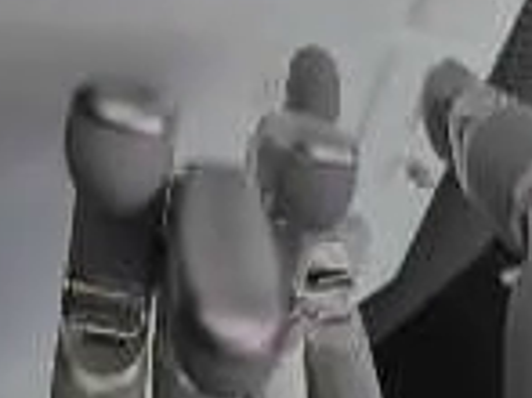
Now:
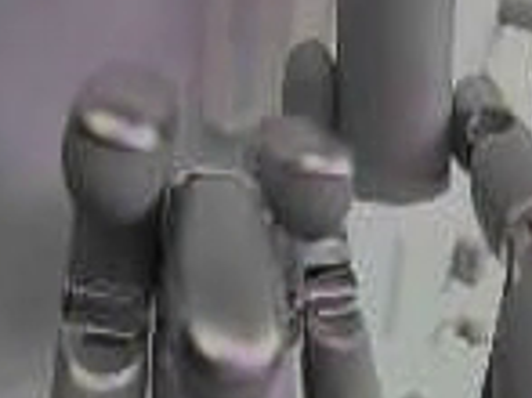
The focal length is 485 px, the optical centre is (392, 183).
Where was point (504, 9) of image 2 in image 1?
out of view
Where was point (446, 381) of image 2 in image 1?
[375, 226]
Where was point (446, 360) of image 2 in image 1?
[381, 202]
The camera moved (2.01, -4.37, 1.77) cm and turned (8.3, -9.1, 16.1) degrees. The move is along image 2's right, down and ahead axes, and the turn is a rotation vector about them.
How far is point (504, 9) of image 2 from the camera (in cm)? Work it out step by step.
Same point in image 1: out of view, so can't triangulate
Estimated depth ≈ 24.6 cm
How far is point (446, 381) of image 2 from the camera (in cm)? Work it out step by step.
Same point in image 1: (375, 226)
Lens distortion: too large to triangulate
Estimated depth ≈ 34.6 cm
